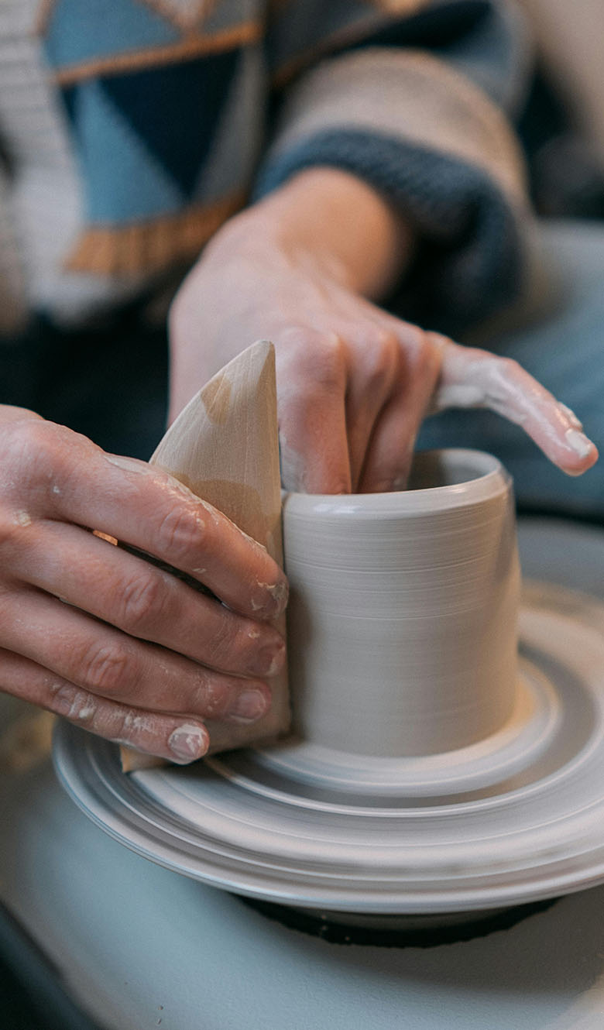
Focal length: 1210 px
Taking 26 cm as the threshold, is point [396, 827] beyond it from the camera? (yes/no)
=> yes
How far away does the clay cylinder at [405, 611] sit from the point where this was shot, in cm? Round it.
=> around 35 cm
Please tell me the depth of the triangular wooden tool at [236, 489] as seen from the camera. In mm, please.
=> around 352 mm
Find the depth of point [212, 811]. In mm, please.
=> around 348 mm
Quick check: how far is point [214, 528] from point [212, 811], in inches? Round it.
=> around 3 in
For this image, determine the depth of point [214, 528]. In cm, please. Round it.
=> around 33 cm
